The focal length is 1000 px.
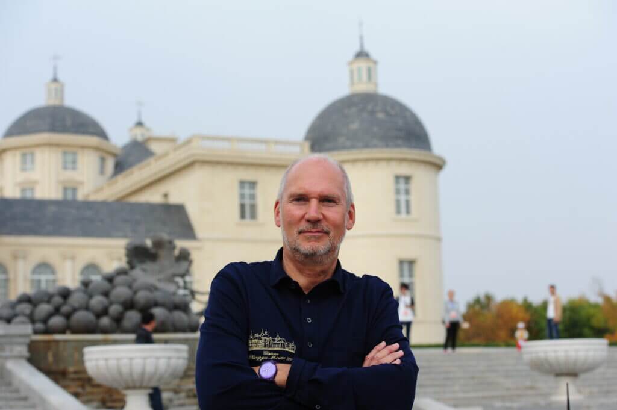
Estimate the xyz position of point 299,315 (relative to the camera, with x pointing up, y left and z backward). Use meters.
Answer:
(-0.35, 0.03, -3.21)

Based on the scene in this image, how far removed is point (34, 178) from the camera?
188 feet

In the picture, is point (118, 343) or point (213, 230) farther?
point (213, 230)

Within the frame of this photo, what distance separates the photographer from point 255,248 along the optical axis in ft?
135

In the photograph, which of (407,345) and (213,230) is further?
(213,230)

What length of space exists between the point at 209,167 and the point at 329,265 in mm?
38080

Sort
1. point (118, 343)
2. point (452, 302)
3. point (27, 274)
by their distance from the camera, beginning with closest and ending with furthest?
point (118, 343) < point (452, 302) < point (27, 274)

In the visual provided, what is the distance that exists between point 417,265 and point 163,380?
30.7 meters

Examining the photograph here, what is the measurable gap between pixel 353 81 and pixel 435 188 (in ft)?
21.5

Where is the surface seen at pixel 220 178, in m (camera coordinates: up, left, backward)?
(1.09, 3.61, -41.28)

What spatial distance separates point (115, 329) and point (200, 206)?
26.1m

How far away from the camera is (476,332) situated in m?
49.3

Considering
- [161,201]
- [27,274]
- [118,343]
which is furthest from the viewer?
[161,201]

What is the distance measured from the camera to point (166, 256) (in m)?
18.2

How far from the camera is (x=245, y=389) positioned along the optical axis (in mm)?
3096

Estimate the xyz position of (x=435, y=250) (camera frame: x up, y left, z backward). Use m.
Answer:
(-1.88, -5.28, -41.78)

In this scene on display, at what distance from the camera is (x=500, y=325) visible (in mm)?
49094

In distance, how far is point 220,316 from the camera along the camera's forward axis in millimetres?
3186

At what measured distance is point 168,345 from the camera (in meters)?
11.0

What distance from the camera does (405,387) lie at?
3201 mm

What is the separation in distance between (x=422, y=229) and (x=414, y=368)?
3843 cm

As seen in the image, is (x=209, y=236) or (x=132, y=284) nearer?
(x=132, y=284)

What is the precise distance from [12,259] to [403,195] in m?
15.7
